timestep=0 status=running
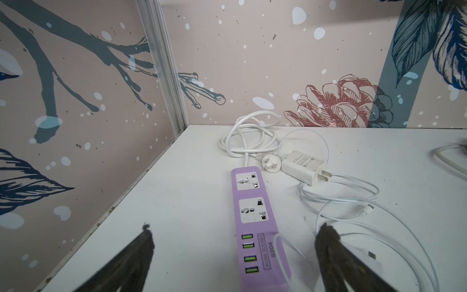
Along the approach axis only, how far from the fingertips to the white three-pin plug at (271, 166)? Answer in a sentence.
Along where the gripper points, the separation between its tips and the white three-pin plug at (271, 166) is 7.3 inches.
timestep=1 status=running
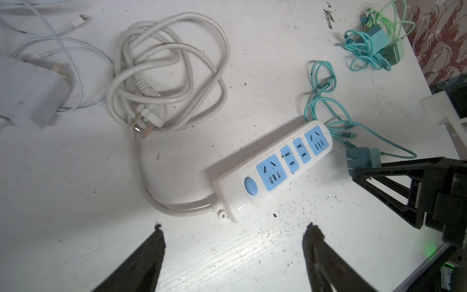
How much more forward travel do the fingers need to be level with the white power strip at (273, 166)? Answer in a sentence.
The axial distance from the jaws to the white power strip at (273, 166) is 4.4 inches.
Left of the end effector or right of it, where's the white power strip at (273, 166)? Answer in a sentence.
Measured against the claw, the white power strip at (273, 166) lies right.
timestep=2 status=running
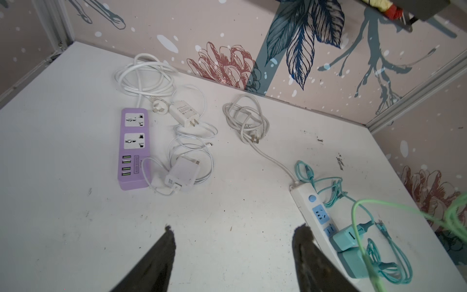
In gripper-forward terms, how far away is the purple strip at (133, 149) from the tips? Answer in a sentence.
To be level with the purple strip at (133, 149), the gripper must still advance 8.1 inches.
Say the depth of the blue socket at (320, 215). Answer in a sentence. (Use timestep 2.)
Along the camera's viewing axis, the blue socket at (320, 215) is 14.5 inches out.
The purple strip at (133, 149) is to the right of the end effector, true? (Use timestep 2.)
no
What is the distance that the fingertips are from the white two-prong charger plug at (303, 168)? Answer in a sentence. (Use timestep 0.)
From the end effector fingertips to the white two-prong charger plug at (303, 168) it is 8.3 inches.
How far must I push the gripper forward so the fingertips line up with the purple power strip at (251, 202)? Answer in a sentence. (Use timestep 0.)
Moving straight along its axis, the tool tip reaches the level of the purple power strip at (251, 202) after 4.0 inches.
